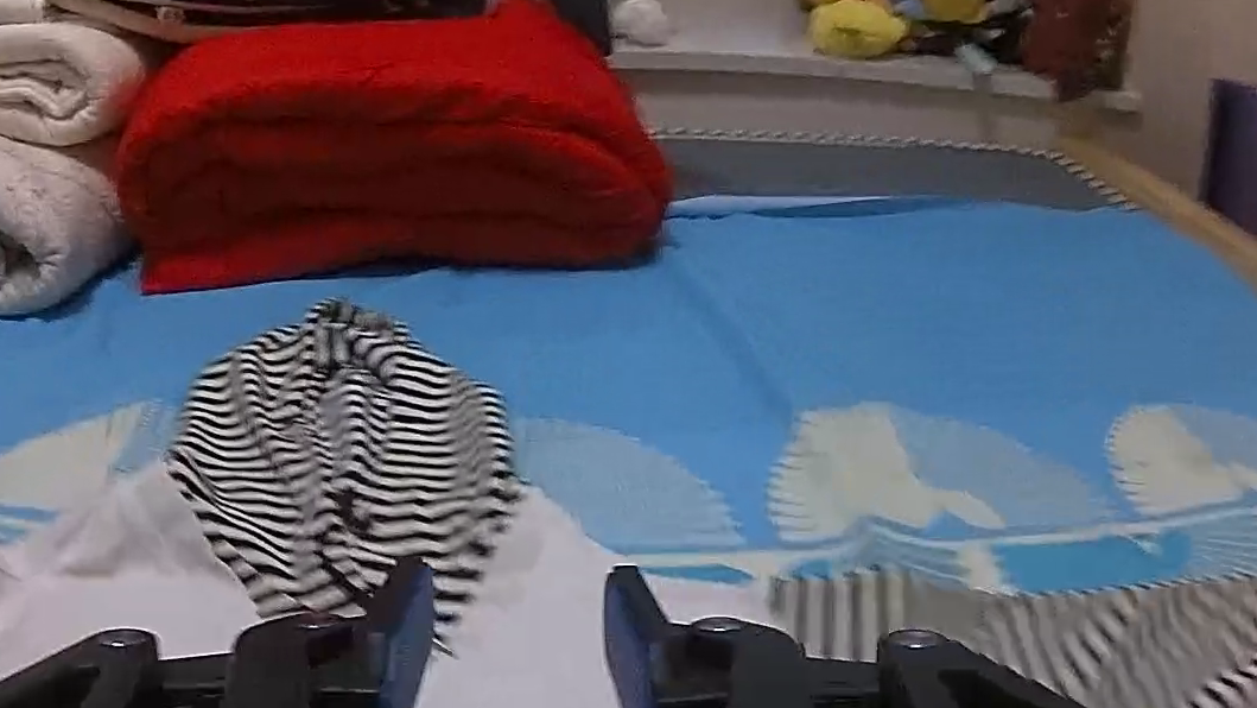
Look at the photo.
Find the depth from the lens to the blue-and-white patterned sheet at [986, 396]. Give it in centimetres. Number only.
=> 68.0
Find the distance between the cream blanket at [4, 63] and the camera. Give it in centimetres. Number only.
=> 82.9
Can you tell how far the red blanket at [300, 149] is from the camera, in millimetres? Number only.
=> 831
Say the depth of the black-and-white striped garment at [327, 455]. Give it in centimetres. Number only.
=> 61.9
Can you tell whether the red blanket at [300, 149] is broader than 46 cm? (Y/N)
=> N
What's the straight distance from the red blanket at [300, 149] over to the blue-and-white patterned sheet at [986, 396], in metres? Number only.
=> 0.672
